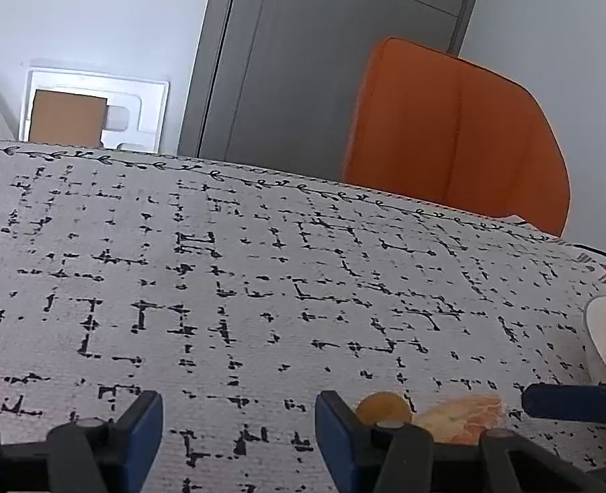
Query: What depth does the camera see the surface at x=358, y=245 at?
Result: Roughly 36.6 cm from the viewpoint.
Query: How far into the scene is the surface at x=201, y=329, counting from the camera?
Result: Roughly 23.6 cm.
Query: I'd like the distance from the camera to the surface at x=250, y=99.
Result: 159.3 cm.
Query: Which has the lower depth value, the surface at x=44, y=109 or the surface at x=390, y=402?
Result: That would be the surface at x=390, y=402.
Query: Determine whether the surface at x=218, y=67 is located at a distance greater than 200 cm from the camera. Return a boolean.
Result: False
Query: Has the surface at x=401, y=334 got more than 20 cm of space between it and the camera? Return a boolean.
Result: True
